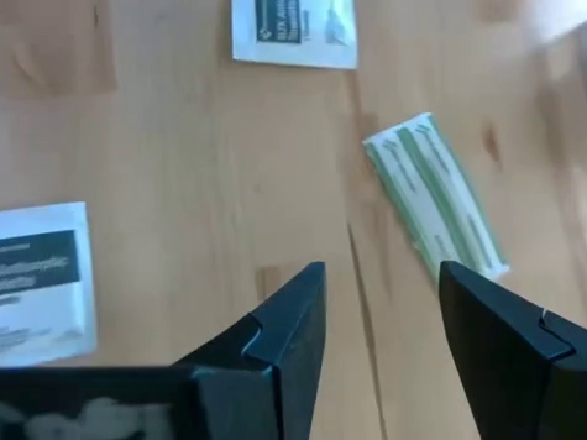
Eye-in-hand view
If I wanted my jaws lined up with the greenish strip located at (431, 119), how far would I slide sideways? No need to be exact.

Estimate: 1 in right.

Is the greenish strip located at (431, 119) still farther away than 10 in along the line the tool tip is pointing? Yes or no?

No

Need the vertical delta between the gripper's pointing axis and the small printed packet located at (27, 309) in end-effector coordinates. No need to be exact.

Roughly 1 in down.

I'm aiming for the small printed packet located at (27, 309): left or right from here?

Left, I think.

